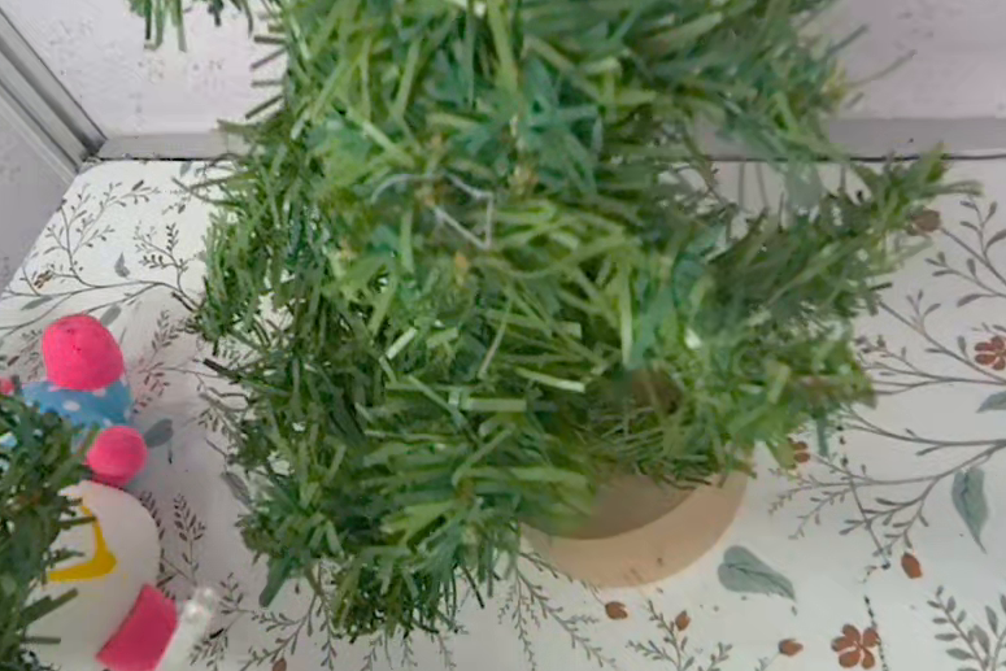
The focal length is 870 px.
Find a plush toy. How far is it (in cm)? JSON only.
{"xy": [112, 623], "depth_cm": 40.7}
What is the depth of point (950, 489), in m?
0.342
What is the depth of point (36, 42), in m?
0.670
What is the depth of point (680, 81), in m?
0.165
